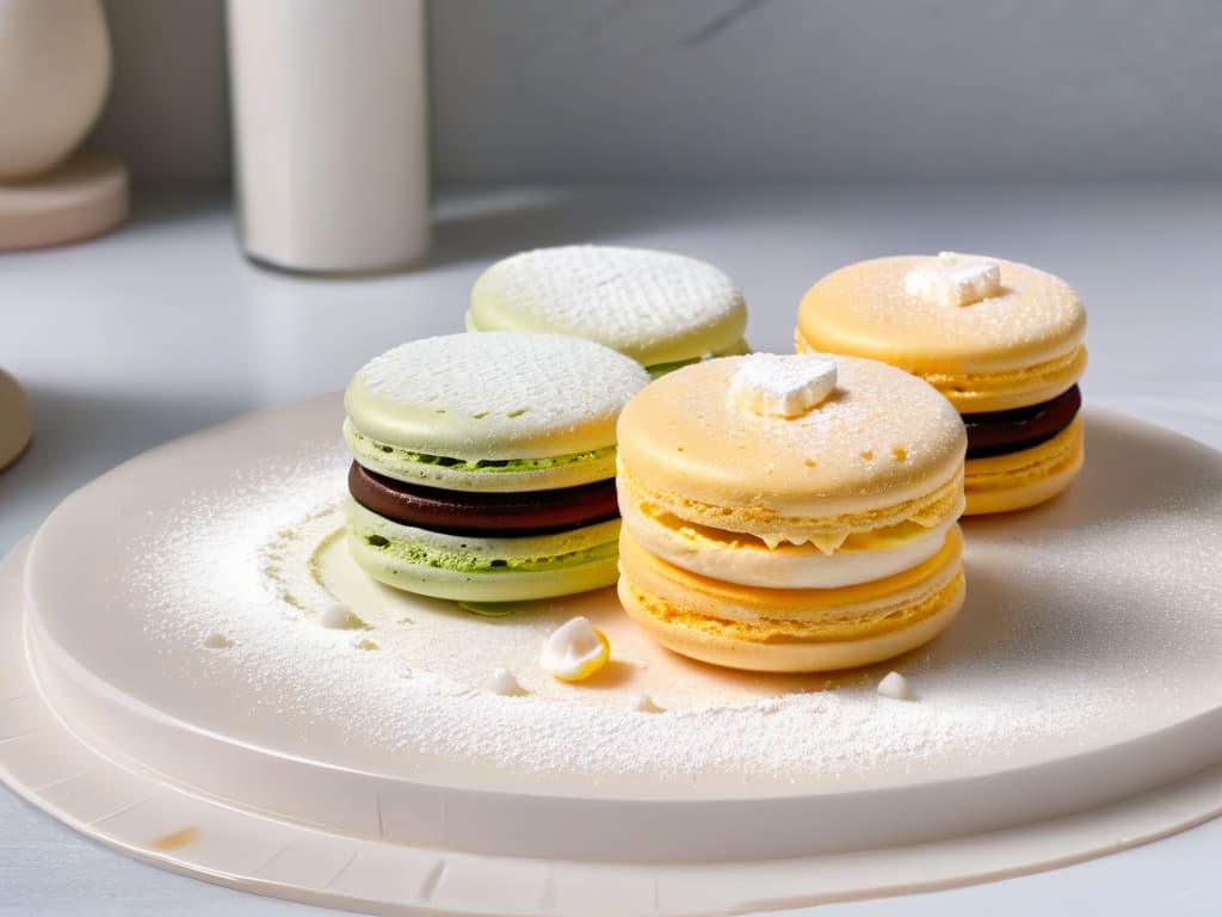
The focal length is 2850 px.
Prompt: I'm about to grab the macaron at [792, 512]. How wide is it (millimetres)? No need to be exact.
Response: 46

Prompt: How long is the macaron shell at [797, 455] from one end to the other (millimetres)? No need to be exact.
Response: 46

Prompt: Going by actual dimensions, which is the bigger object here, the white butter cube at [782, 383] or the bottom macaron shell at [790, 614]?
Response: bottom macaron shell

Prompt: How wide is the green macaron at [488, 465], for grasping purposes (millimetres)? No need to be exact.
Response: 48

